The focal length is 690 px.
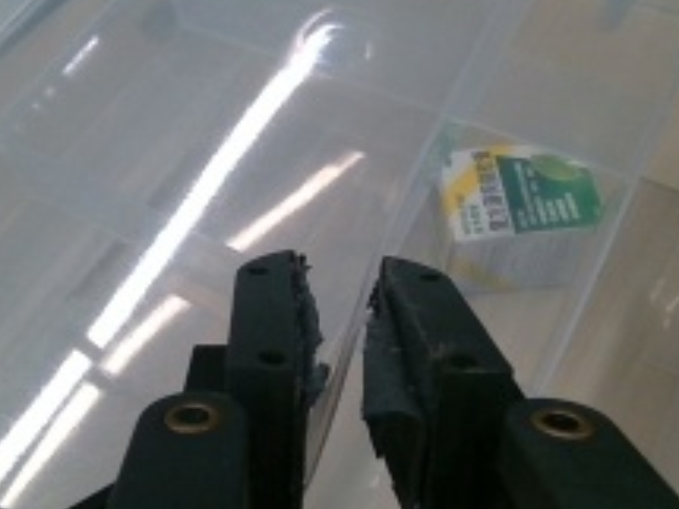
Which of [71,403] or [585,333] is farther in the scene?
[585,333]

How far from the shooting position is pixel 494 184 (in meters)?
0.293

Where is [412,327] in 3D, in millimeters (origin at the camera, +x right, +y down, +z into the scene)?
(10, 10, 94)

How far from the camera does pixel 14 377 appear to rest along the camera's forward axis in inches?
11.45

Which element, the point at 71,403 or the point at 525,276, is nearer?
the point at 71,403

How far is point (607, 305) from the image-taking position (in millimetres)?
317

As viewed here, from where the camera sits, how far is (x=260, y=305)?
9.3 cm

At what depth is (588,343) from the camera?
30.7 cm

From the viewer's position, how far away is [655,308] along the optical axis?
314 millimetres

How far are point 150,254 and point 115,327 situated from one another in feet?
0.124

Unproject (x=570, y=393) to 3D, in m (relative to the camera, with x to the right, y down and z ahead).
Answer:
(0.096, 0.059, 0.296)

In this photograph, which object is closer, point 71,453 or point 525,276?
point 71,453

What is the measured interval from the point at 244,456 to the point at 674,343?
28.4 centimetres

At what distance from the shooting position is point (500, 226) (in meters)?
0.282

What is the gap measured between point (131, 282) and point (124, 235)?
1.02 inches

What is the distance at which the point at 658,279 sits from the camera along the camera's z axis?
12.67 inches

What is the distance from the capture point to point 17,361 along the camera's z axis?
295 millimetres

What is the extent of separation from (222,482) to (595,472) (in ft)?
0.117

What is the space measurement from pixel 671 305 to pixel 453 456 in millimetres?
270

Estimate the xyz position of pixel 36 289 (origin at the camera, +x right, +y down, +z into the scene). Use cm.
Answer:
(-14.4, 1.6, 31.3)
